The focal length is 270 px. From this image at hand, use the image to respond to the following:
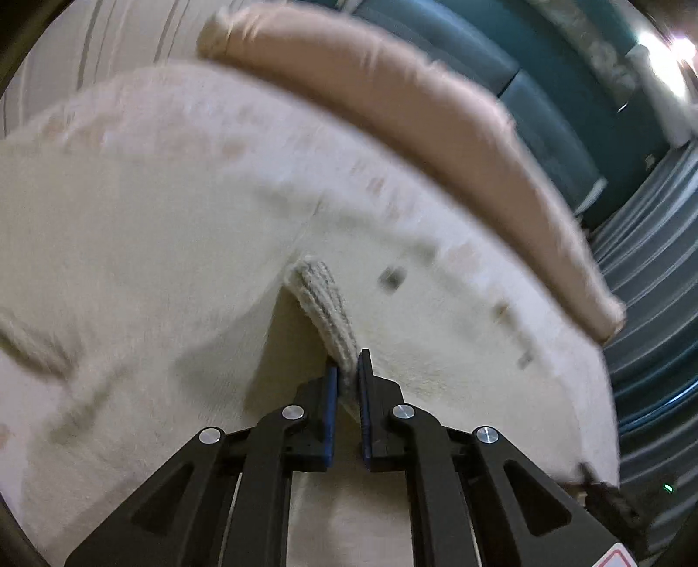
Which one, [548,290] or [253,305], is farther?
[548,290]

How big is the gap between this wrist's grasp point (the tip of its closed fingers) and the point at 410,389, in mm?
61

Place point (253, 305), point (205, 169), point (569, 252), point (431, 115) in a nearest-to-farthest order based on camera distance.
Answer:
point (253, 305) < point (205, 169) < point (431, 115) < point (569, 252)

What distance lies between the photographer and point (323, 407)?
80 millimetres

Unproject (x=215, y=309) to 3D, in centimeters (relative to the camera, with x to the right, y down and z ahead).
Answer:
(-7.5, 0.9, 13.4)

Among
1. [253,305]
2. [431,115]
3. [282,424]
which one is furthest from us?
[431,115]

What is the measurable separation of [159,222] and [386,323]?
175mm

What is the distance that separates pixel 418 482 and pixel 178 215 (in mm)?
196

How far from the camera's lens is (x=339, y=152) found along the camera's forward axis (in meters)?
0.32

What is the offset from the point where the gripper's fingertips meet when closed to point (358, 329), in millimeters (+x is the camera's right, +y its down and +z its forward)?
(5, -11, 41)

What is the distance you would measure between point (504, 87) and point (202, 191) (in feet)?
4.87

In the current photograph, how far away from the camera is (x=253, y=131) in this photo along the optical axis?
24.9 centimetres

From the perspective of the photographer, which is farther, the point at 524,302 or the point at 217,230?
the point at 524,302

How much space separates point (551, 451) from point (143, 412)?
0.44 m

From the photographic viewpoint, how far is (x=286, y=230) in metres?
0.19

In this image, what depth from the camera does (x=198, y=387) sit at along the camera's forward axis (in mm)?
110

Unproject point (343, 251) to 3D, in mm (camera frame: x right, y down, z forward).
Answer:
(-6, -32, 205)

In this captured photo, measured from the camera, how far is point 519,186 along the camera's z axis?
42.4 centimetres

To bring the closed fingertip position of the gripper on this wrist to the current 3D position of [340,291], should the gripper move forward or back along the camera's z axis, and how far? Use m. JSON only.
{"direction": "forward", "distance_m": 0.049}

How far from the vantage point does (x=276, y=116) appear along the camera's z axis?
0.29 m

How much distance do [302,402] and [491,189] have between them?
20.48 inches

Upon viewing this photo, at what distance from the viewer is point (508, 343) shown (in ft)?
0.88

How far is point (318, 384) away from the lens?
0.10 metres

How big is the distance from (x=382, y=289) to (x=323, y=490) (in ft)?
0.47

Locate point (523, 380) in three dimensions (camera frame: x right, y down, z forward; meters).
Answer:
(0.196, 0.100, 0.250)

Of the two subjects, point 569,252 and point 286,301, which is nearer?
point 286,301

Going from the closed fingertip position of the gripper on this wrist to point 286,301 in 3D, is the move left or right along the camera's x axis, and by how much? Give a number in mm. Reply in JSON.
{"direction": "left", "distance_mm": 38}
